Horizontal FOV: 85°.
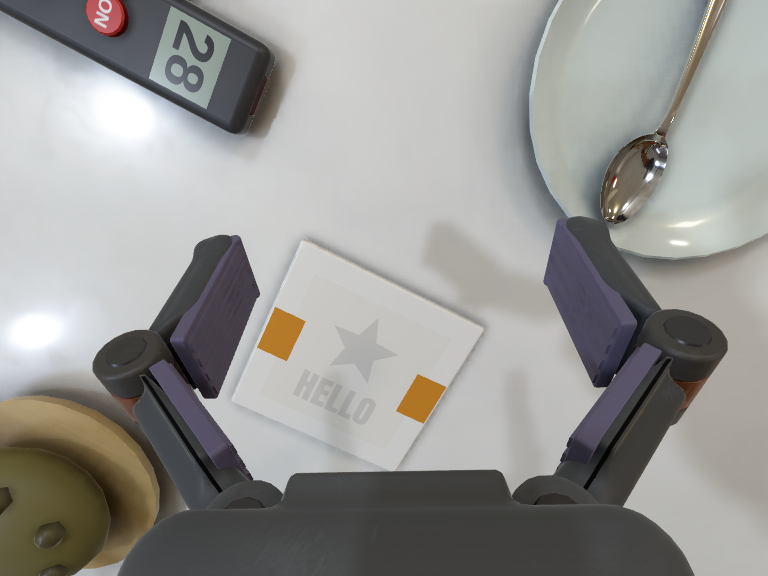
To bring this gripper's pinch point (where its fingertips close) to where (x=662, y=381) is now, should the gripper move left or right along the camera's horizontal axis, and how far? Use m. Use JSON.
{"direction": "right", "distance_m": 0.052}

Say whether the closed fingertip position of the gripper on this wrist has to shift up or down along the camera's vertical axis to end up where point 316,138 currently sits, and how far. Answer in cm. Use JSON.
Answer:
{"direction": "up", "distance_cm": 7.0}

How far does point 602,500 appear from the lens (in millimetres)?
72

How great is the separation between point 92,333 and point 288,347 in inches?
5.00

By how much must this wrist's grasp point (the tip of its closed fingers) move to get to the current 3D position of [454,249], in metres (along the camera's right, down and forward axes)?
(0.036, -0.012, 0.106)

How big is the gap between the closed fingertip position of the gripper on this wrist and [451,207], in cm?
11.0

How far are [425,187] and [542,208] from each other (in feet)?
0.215

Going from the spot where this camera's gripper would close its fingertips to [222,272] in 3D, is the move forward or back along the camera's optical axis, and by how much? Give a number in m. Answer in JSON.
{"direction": "back", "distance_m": 0.018}

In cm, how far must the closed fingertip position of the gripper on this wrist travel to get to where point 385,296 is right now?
11.2

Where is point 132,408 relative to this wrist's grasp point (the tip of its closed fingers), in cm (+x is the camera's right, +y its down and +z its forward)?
(-6.2, 3.8, -3.9)

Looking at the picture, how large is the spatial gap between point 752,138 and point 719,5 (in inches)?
2.66

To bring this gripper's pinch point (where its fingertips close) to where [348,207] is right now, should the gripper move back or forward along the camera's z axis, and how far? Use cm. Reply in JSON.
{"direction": "forward", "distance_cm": 10.1}

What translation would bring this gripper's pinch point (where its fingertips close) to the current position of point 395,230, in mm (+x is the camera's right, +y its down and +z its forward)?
(2, -23, 104)

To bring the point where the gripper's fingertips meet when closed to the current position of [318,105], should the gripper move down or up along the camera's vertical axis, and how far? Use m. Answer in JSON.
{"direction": "up", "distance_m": 0.086}

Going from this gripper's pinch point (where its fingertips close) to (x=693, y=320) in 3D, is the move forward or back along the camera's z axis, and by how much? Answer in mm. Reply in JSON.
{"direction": "back", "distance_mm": 47}

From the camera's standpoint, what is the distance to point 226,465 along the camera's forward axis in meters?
0.079

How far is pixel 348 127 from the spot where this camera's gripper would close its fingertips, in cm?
11.8

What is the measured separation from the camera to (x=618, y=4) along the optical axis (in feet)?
0.652

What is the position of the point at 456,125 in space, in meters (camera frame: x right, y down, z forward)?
(0.038, -0.085, 0.222)

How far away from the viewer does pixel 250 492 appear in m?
0.069
